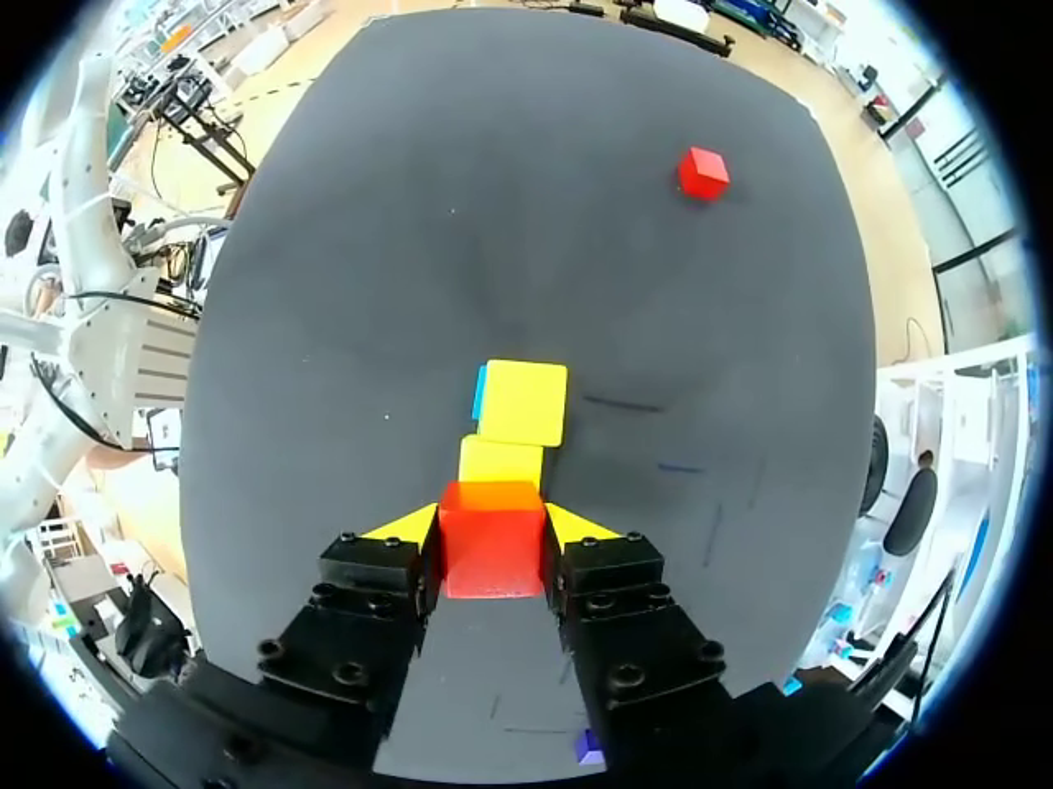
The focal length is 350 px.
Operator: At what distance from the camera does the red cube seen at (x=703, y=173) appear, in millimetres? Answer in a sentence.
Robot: Measured from the camera, the red cube seen at (x=703, y=173) is 194 mm away.
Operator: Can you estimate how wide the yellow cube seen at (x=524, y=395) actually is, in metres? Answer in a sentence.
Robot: Width-wise, the yellow cube seen at (x=524, y=395) comes in at 0.029 m.
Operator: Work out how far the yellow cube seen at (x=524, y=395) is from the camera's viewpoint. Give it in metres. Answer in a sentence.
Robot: From the lens, the yellow cube seen at (x=524, y=395) is about 0.126 m away.
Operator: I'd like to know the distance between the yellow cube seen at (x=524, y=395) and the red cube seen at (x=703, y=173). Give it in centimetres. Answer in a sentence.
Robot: A straight line from the yellow cube seen at (x=524, y=395) to the red cube seen at (x=703, y=173) would be 22.6 cm long.
